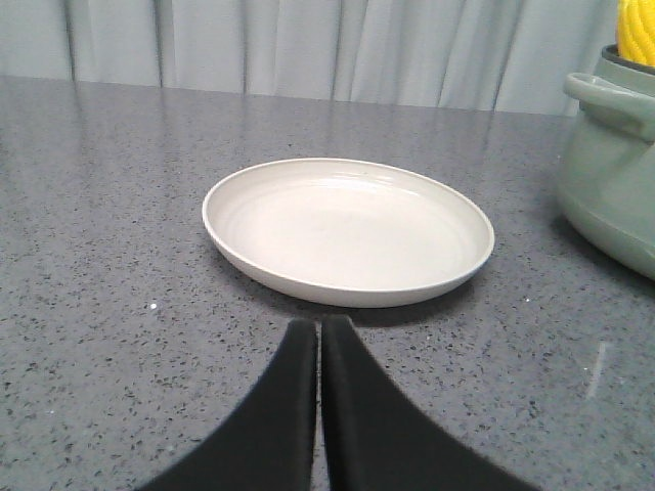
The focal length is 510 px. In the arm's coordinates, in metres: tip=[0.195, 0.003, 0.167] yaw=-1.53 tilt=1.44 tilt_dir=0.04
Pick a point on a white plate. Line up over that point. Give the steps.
White plate: at (348, 230)
Spot straight below the gripper: below the image
Offset right in the image ≈ 0.034 m
Offset up in the image ≈ 0.228 m
Image right, in the arm's axes = (cos(yaw), sin(yaw)) = (cos(-1.53), sin(-1.53)) = (0.041, -0.999)
Image up, in the arm's axes = (-sin(yaw), cos(yaw)) = (0.999, 0.041)
Move = offset right · image right + offset up · image up = 0.034 · (0.041, -0.999) + 0.228 · (0.999, 0.041) = (0.229, -0.025) m
Goal = tip + move = (0.195, 0.003) + (0.229, -0.025) = (0.424, -0.022) m
Length of the move = √(0.229² + (-0.025)²) = 0.230 m
Already lined up (within 0.02 m)? 0.230 ≥ 0.02, so no
